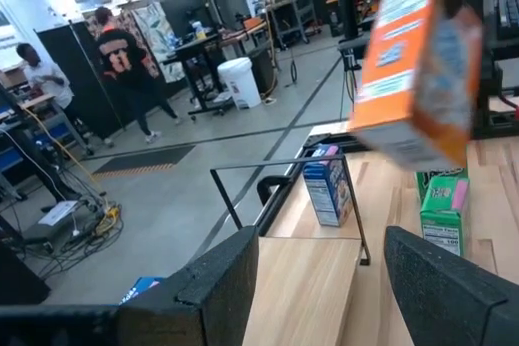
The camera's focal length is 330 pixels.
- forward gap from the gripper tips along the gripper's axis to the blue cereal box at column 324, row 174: 37.5 cm
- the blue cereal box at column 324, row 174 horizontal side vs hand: right
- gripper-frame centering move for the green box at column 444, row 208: 14.7 cm right, 8.5 cm down
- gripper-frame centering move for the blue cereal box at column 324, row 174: 3.7 cm right, 10.2 cm down
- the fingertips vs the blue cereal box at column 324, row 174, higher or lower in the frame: lower
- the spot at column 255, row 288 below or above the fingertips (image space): below
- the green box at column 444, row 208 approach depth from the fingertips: 21.2 cm
